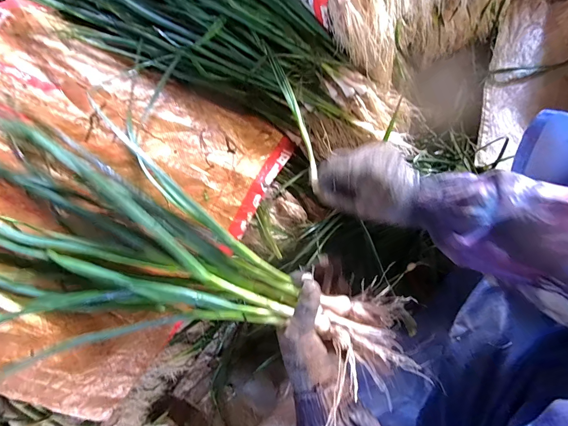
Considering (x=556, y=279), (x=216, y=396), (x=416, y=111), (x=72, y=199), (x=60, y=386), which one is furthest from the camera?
(x=216, y=396)

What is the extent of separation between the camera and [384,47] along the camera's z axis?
0.45 metres

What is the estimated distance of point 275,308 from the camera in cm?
35.4

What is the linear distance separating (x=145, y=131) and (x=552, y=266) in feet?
1.70

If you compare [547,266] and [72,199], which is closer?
[547,266]

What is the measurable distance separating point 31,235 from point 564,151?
678 millimetres

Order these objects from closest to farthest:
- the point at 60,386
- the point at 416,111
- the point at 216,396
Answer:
the point at 60,386, the point at 416,111, the point at 216,396

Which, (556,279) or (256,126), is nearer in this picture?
(556,279)

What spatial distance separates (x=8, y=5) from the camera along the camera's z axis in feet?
1.87

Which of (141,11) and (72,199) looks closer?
(72,199)

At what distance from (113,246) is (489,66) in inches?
34.01

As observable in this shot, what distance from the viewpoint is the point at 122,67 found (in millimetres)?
519

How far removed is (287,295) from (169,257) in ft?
0.48

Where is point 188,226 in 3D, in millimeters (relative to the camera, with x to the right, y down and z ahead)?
(-111, 16, 391)

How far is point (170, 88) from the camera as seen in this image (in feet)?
1.70

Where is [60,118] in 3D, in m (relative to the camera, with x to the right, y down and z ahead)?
(-0.314, -0.135, 0.480)

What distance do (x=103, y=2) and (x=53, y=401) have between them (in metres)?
0.58

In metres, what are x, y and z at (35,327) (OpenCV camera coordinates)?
(-0.285, 0.132, 0.401)

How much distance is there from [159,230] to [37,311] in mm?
173

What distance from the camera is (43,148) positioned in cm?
46.8

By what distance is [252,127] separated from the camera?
0.51 m

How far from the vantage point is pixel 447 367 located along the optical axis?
0.39 metres

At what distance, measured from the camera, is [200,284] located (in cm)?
37.2
